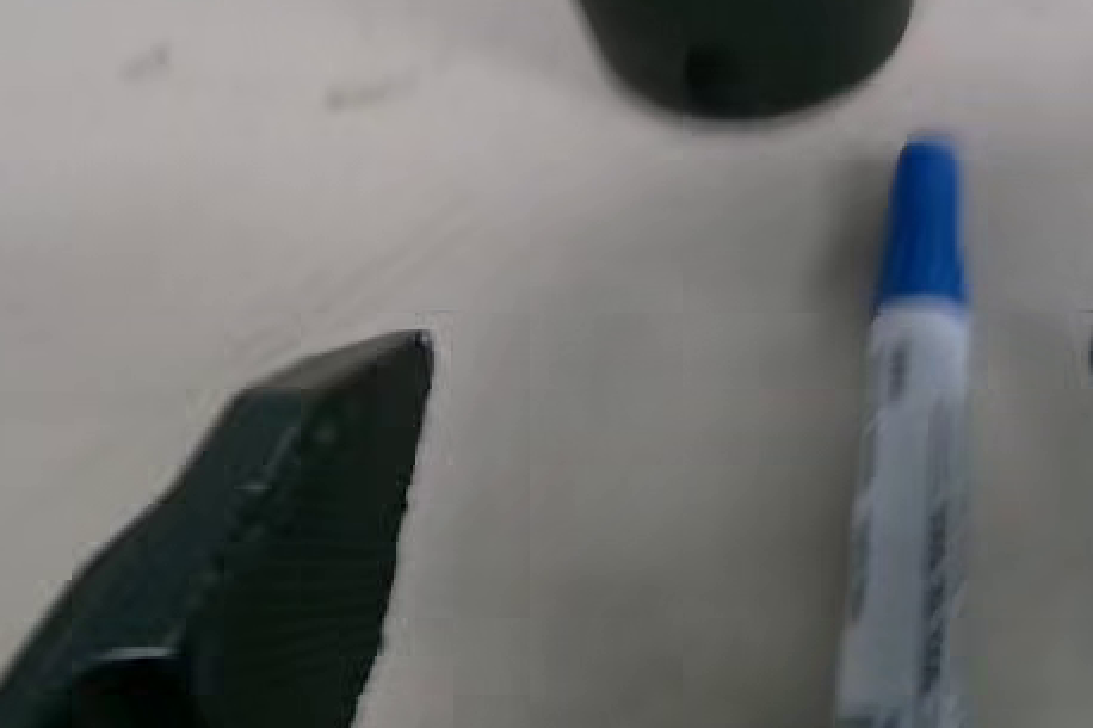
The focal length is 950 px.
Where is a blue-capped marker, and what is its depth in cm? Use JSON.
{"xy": [898, 681], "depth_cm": 10.7}
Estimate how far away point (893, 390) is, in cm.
12.7
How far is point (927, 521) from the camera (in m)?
0.118
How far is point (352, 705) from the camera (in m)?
0.075
